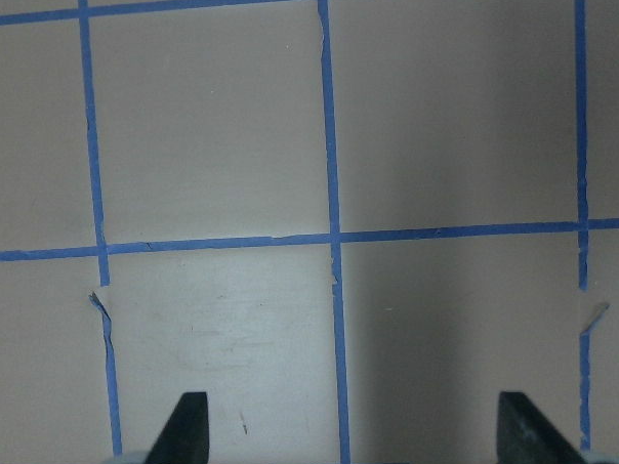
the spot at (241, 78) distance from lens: 47.2 centimeters.
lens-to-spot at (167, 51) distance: 47.5 centimeters.
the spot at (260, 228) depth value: 48.1 centimeters.
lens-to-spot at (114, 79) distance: 48.0 centimeters.
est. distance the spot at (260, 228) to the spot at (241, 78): 15.1 centimeters.
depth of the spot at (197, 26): 47.1 centimeters.
